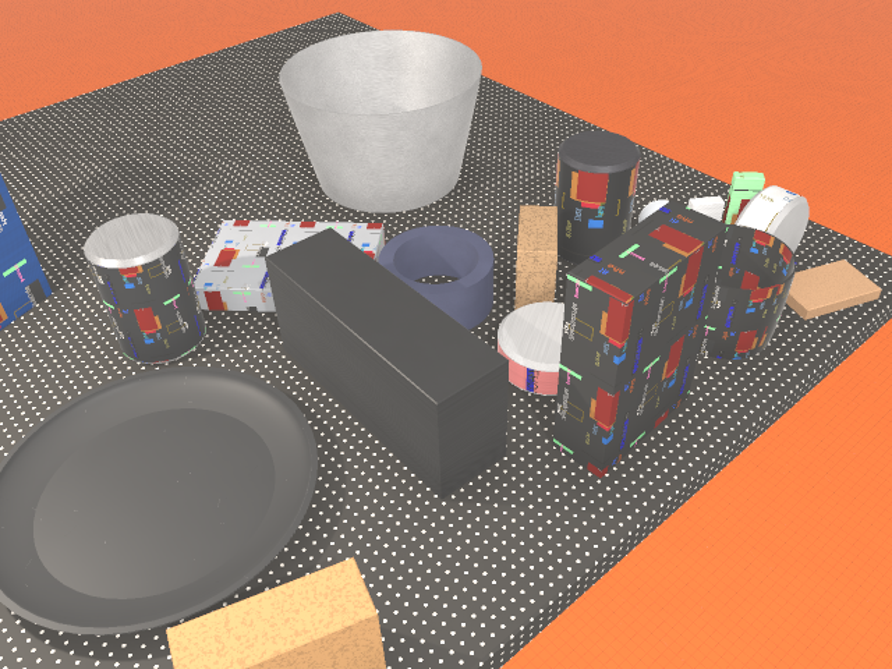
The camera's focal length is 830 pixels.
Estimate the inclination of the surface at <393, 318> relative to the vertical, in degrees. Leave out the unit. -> 90
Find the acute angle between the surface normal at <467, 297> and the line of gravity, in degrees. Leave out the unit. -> 90
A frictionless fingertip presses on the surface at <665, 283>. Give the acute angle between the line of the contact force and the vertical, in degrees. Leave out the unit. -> 89
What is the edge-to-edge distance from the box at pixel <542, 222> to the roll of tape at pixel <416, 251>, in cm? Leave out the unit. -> 2.0
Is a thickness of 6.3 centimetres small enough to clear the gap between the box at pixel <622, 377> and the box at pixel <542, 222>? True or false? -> true
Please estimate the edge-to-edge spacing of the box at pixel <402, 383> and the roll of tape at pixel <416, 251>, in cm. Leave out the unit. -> 2.9
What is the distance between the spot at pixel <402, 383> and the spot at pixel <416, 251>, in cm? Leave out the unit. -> 24.0
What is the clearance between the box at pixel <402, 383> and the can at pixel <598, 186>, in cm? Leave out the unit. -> 20.9
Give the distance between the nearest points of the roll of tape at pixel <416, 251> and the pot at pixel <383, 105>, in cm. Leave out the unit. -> 9.2
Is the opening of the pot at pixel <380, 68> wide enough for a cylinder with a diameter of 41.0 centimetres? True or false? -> false
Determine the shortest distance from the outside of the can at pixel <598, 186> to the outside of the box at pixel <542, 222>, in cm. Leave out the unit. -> 1.3
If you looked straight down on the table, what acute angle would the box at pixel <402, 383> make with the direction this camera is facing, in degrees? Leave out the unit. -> 38
